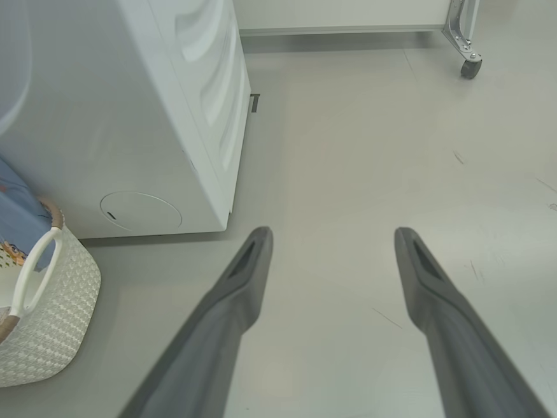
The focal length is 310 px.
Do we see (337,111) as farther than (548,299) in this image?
Yes

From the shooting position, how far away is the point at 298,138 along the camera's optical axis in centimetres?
70.7

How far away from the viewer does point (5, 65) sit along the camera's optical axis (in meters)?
0.335

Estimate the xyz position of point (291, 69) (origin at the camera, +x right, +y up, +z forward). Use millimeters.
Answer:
(37, 394, 910)

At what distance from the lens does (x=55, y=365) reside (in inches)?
15.70

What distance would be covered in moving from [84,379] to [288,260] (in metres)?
0.315

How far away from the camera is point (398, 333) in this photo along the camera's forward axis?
1.316ft

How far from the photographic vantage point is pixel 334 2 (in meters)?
0.828

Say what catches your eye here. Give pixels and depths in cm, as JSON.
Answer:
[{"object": "caster", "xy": [471, 64], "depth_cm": 77.3}, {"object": "basket", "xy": [59, 298], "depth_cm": 39.5}, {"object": "washing machine", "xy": [123, 106], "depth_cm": 34.7}]

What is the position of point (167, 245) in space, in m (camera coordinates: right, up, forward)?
(-0.186, -0.062, 0.543)

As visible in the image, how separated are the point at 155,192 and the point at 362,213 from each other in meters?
0.332

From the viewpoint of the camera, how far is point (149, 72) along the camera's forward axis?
321 mm

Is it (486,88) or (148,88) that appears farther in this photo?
(486,88)

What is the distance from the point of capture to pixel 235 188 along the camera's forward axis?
23.47 inches

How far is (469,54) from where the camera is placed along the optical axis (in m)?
0.784

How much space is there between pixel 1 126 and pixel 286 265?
0.378 meters

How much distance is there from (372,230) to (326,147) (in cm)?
23.7

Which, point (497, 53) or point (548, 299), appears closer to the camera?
point (548, 299)
